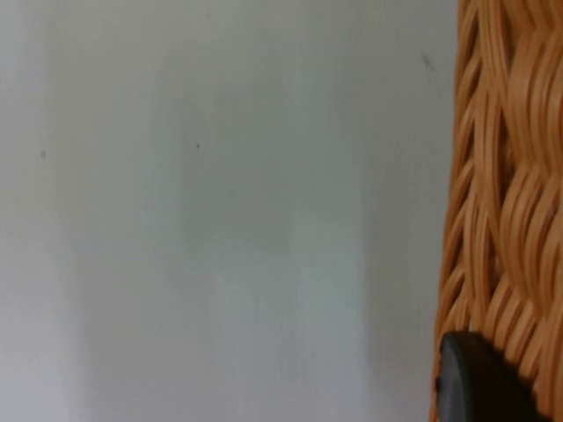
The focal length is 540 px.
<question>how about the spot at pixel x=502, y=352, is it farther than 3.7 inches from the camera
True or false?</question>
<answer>true</answer>
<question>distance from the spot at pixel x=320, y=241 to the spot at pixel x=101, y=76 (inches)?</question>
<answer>4.4 inches</answer>
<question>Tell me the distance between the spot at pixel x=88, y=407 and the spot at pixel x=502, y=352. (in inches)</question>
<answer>5.9 inches</answer>
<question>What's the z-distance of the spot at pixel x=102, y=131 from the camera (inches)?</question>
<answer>7.8 inches</answer>
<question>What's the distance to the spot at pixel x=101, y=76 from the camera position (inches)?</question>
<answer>7.7 inches</answer>
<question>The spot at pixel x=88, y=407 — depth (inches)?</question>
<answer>8.0 inches</answer>
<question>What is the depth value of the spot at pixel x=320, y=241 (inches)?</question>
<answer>9.4 inches</answer>
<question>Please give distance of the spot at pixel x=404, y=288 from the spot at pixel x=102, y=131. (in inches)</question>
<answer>6.0 inches</answer>
